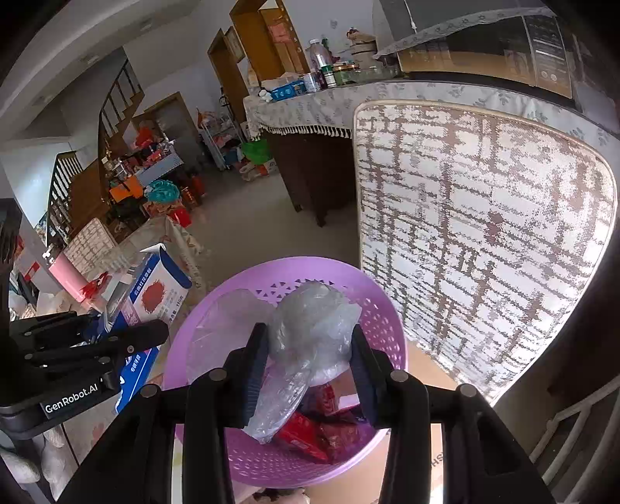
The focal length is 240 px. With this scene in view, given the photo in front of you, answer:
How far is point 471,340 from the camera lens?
31.4cm

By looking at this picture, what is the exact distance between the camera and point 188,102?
3.400m

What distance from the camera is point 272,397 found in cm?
11.6

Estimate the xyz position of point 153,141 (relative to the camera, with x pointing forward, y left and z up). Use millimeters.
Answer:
(2402, 2067, 1718)

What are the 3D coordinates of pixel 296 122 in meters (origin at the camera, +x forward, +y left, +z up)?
(1.010, 0.046, 0.713)

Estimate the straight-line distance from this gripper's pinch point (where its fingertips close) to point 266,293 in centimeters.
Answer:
15.1

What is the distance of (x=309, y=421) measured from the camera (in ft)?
0.912

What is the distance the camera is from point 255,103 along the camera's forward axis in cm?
127.5

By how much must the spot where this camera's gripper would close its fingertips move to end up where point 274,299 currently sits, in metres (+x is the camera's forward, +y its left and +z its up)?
(0.150, 0.038, -0.001)

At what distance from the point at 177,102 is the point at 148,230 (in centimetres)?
465.2

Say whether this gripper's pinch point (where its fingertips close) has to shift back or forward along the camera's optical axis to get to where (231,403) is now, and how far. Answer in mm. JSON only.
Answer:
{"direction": "back", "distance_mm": 62}

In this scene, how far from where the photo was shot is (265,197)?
2.276 metres

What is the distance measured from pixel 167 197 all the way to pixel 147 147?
1.083 m

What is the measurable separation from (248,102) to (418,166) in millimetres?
1515

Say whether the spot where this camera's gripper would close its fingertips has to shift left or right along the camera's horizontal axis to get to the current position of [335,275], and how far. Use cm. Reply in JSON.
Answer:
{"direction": "right", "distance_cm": 2.8}

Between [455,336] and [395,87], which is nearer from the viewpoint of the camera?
[455,336]

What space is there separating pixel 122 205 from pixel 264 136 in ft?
6.266

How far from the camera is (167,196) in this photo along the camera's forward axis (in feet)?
7.079

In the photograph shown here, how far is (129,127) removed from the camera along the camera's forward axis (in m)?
2.861

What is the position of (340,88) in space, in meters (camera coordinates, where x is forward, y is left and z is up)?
(0.644, -0.120, 0.620)

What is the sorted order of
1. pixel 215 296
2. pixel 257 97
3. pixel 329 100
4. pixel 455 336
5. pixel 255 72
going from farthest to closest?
pixel 255 72
pixel 257 97
pixel 329 100
pixel 455 336
pixel 215 296

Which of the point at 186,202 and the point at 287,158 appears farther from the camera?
the point at 186,202

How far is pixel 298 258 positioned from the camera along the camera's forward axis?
24.2cm

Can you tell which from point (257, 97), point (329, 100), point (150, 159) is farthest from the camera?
point (150, 159)

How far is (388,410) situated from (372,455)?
318 millimetres

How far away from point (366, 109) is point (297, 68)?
2560mm

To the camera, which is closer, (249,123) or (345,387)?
(345,387)
